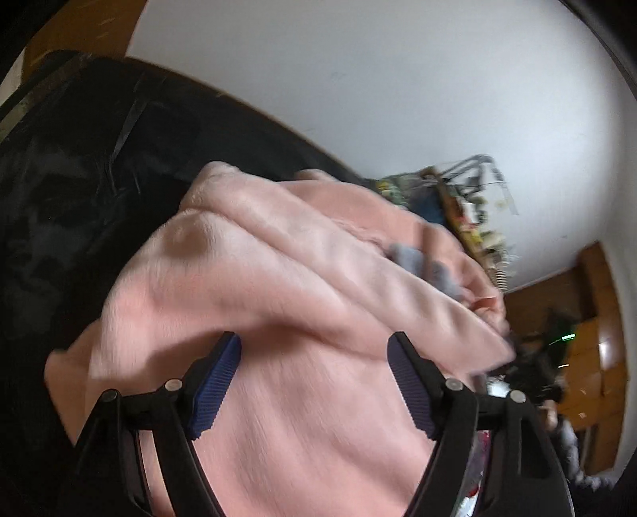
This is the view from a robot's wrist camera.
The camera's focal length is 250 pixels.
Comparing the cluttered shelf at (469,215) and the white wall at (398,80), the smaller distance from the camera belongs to the white wall.
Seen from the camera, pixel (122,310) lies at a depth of 83 millimeters.
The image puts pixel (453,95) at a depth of 804 millimeters.
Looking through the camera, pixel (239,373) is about 107 millimeters away.
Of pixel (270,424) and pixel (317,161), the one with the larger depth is pixel (317,161).
